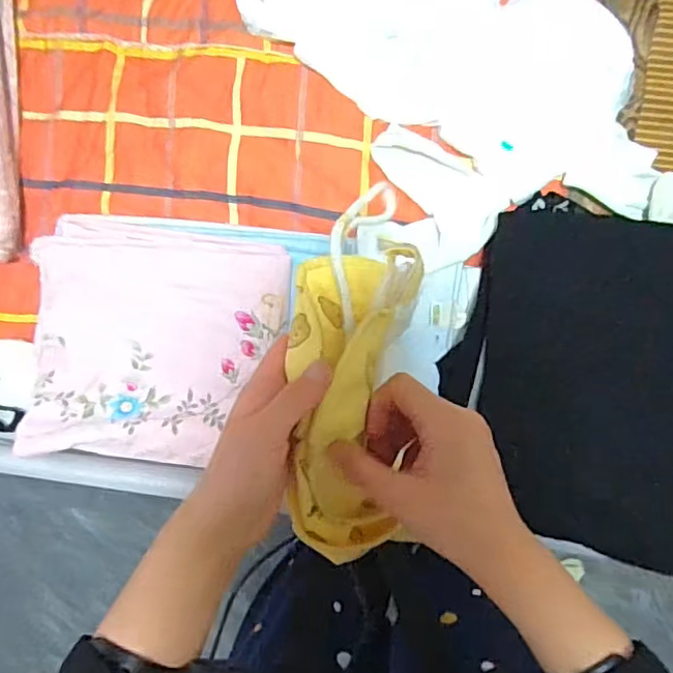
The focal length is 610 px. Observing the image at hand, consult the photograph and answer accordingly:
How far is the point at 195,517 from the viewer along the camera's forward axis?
12.96 inches

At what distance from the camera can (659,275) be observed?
57.2cm

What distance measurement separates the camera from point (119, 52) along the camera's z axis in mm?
690

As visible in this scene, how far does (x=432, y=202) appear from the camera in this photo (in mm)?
654

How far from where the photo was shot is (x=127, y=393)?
0.670 meters

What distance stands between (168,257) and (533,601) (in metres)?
0.492

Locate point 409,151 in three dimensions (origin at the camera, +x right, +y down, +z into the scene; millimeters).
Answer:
(78, -198, 652)

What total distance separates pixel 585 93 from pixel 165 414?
1.813 feet

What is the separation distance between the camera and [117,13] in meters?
0.691

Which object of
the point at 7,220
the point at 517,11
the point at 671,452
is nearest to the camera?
the point at 671,452

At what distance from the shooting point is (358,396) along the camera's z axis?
364mm

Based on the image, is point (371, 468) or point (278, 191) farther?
point (278, 191)

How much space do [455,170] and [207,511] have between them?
465 mm

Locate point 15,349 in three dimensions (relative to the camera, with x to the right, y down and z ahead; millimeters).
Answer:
(-379, 15, 719)

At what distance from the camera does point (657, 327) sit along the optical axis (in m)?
0.571

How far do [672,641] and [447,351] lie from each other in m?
0.971

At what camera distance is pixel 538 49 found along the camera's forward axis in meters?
0.618

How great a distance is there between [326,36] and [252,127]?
12.4 cm

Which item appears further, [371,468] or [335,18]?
[335,18]

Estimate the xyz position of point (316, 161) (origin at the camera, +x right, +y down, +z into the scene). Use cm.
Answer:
(-2.2, -19.4, 67.3)

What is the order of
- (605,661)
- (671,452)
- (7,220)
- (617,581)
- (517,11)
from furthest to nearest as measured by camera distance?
(617,581)
(7,220)
(517,11)
(671,452)
(605,661)

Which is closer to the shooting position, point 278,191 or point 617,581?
point 278,191

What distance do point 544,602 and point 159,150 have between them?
59.8cm
